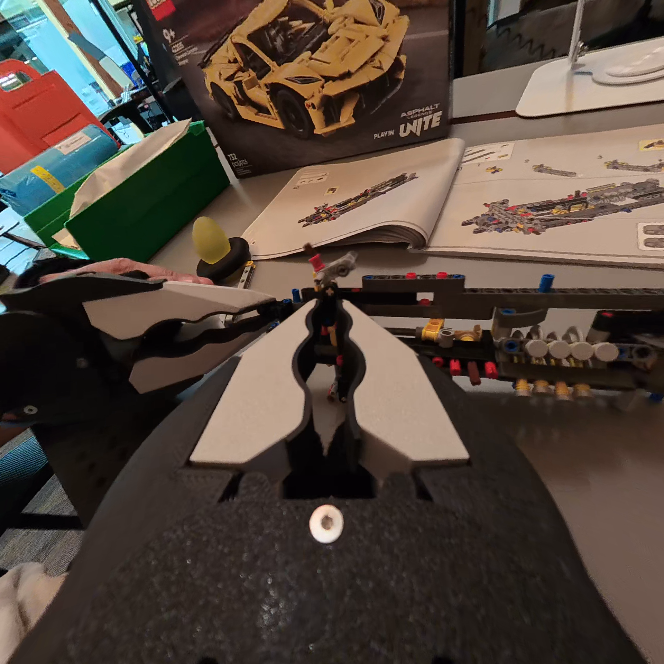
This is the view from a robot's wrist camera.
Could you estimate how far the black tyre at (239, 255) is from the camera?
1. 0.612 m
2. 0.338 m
2. 0.338 m

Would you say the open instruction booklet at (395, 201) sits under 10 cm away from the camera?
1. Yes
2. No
2. No

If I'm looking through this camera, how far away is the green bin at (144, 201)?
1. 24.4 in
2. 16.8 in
2. 16.8 in

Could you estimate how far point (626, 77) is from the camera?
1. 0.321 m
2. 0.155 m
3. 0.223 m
1. 0.321 m

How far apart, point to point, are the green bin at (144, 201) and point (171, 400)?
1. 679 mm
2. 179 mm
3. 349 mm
3. 349 mm

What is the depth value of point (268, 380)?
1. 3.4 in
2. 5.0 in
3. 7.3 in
1. 3.4 in

